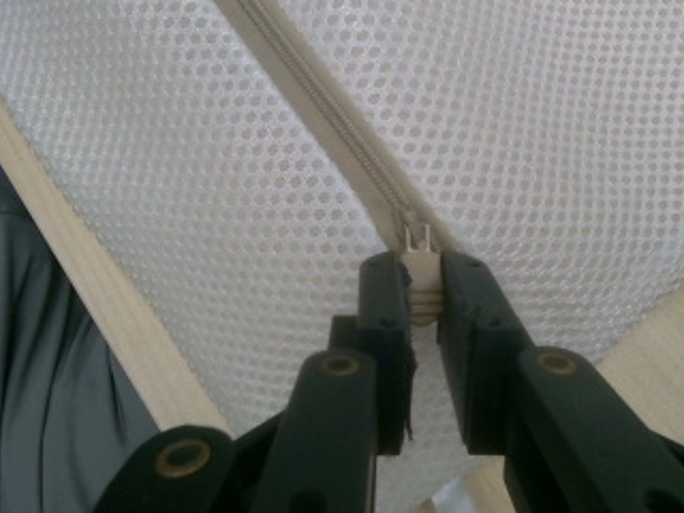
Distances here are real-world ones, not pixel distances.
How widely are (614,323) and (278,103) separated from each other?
0.102 metres

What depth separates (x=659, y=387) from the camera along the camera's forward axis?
142mm

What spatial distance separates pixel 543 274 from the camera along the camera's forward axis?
11.1 centimetres

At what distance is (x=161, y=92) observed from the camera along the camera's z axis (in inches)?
4.67

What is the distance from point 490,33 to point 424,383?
0.096m

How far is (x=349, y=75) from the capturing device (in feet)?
0.351

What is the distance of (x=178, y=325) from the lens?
127 mm

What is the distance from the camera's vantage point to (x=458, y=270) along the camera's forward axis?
0.091m

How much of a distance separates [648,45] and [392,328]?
4.75 inches

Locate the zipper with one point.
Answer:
[313, 95]

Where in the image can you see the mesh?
(586, 129)

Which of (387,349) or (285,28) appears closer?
(387,349)

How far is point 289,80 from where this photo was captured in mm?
110

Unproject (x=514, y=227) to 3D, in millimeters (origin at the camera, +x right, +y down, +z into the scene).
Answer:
(42, -7, 109)

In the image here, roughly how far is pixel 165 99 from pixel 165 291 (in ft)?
0.162

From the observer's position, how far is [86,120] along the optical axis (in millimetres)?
132

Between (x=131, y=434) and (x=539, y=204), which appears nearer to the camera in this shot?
(x=539, y=204)

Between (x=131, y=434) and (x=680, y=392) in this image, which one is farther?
(x=131, y=434)

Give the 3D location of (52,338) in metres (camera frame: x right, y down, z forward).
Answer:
(-0.133, 0.038, 0.222)
